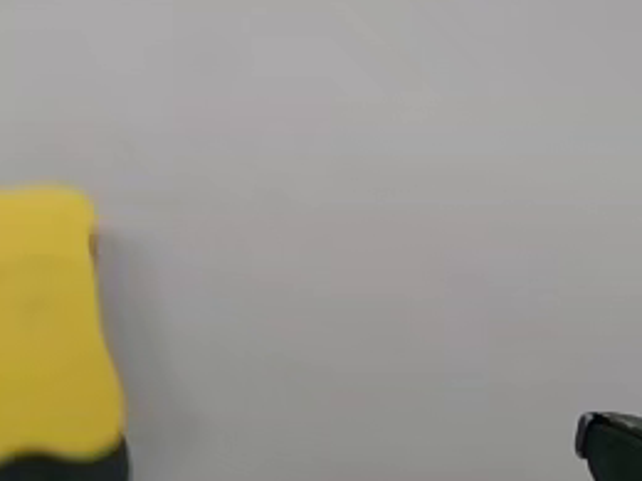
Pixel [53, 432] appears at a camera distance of 14.7 centimeters.
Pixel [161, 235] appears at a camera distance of 21.4 centimeters.
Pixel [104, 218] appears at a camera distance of 21.3 centimeters.
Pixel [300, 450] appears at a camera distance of 17.6 centimeters.
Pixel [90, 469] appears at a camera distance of 14.8 centimeters.
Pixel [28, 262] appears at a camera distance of 17.4 centimeters.
